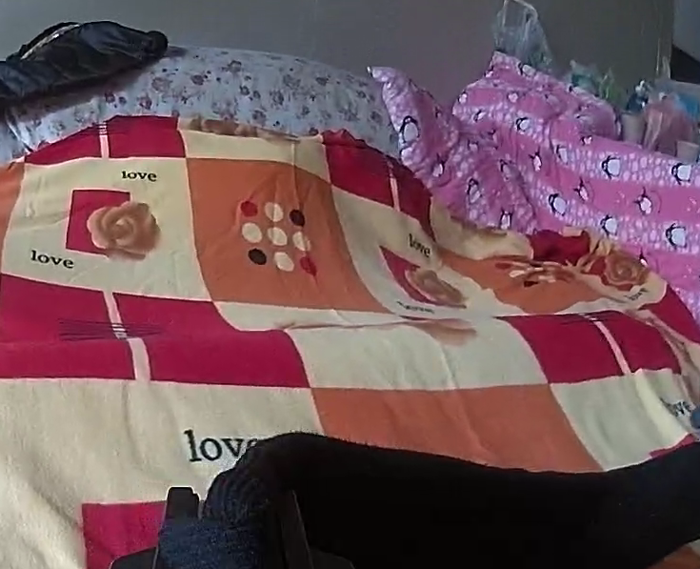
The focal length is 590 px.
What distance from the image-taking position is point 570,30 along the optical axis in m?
1.852

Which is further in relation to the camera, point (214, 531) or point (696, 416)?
point (696, 416)

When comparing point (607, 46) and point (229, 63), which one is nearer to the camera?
point (229, 63)

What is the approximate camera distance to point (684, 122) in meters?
1.463

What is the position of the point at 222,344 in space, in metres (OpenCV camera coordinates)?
(-0.103, 0.048, 0.465)

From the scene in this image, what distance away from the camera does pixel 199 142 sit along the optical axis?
3.263 feet

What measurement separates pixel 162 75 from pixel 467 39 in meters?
1.022

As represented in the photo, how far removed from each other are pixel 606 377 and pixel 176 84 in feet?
2.968

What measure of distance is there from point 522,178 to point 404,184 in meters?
0.472

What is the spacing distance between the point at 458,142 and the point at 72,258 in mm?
935

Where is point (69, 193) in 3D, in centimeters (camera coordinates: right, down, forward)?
(-41.6, -14.8, 81.1)

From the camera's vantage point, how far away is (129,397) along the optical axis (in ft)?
1.274

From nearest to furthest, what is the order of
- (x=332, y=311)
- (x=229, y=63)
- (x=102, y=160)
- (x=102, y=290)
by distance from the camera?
(x=102, y=290) → (x=332, y=311) → (x=102, y=160) → (x=229, y=63)

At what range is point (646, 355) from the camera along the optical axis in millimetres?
650

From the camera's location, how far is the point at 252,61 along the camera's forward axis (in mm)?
1145

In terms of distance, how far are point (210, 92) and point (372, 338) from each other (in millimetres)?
759

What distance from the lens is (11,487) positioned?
0.986ft

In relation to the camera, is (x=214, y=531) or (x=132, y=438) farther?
(x=132, y=438)

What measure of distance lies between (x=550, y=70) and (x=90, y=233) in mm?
1527

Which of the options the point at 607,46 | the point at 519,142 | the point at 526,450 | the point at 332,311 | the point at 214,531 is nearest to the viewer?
the point at 214,531

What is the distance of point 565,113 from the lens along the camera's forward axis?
1.475m

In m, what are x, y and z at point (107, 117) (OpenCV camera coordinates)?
(-0.428, -0.319, 0.983)

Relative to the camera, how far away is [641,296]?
109.7 cm
